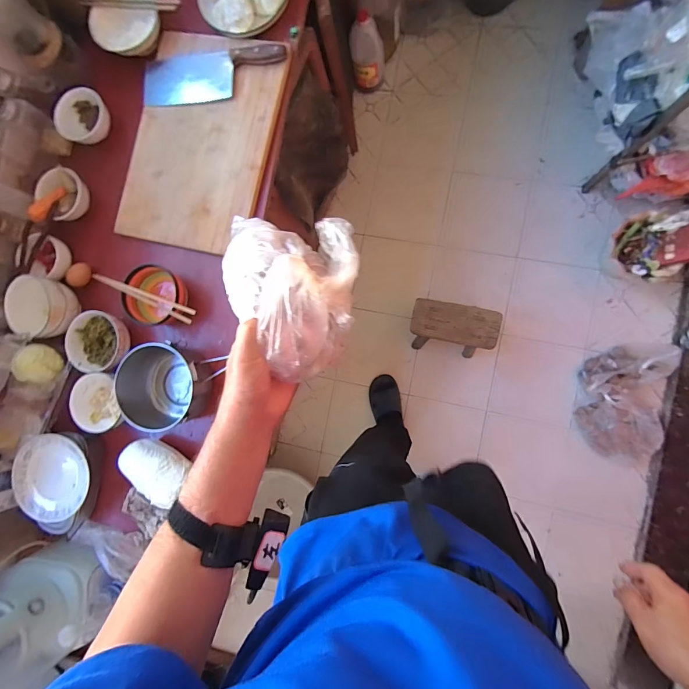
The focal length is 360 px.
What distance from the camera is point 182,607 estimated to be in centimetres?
31.5

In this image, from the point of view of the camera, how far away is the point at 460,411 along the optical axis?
1.41 m

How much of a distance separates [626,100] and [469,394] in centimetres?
103.8

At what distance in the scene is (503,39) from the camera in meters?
1.54

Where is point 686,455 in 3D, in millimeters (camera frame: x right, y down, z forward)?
(1212, 393, 1280)

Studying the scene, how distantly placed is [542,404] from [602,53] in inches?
46.81

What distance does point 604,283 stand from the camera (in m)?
1.37

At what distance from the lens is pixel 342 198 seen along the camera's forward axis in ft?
4.85

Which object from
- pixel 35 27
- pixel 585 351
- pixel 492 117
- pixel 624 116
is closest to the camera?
pixel 35 27

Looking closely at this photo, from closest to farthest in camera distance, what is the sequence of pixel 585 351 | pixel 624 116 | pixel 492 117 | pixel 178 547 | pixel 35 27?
1. pixel 178 547
2. pixel 35 27
3. pixel 624 116
4. pixel 585 351
5. pixel 492 117

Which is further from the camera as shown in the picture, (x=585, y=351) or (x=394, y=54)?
(x=394, y=54)

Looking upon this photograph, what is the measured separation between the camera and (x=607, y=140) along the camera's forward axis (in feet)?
4.00

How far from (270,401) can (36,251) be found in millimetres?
756

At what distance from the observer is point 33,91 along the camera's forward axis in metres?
0.77

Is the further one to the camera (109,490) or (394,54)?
(394,54)

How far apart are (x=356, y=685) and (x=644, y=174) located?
1613mm

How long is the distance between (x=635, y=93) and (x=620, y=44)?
0.18 meters

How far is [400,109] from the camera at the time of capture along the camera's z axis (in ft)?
4.98

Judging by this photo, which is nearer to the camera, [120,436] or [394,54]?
[120,436]

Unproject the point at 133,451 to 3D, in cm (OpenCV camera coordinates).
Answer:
(-42.3, 21.4, 72.4)

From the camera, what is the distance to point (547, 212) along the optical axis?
1.46 m

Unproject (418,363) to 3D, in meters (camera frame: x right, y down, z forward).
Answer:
(0.290, 0.074, 1.410)

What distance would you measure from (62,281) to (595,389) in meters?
1.56
